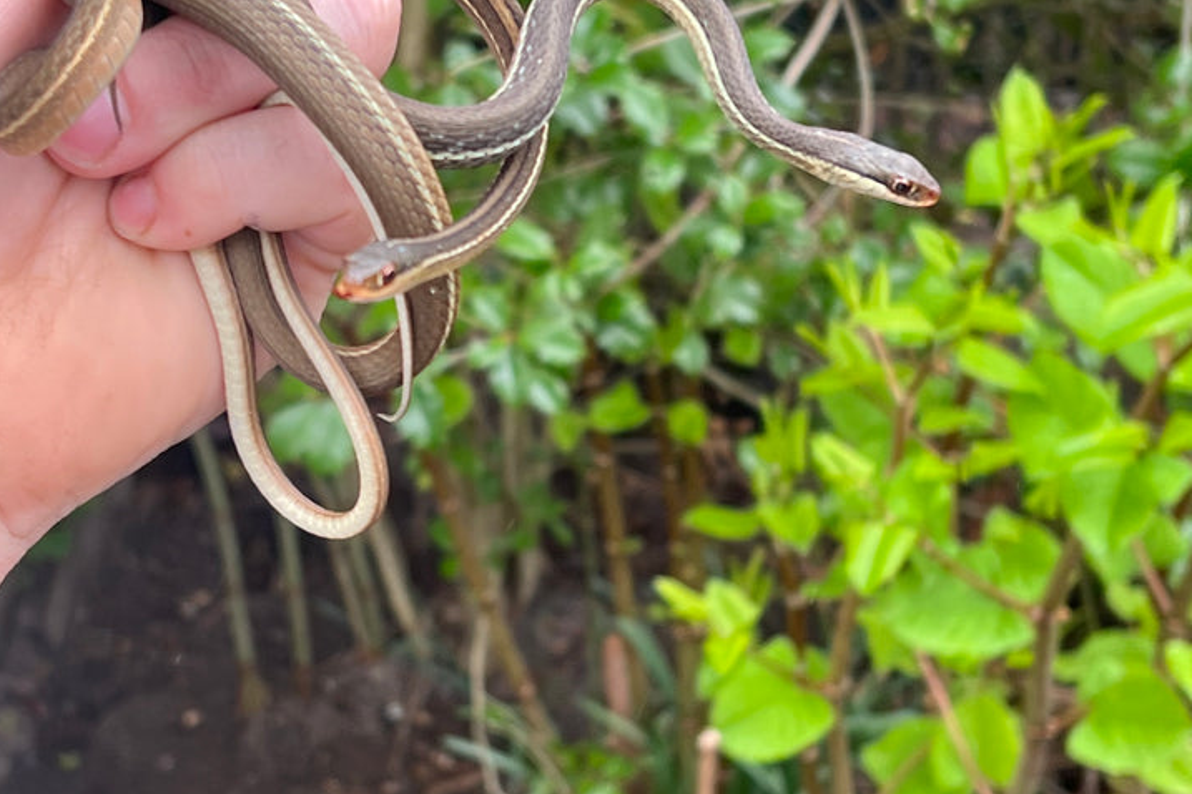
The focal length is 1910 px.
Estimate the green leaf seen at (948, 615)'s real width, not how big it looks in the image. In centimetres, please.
3.6 cm
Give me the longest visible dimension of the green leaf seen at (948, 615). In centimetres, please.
7.2 cm
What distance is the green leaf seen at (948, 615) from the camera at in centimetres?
85.8 cm
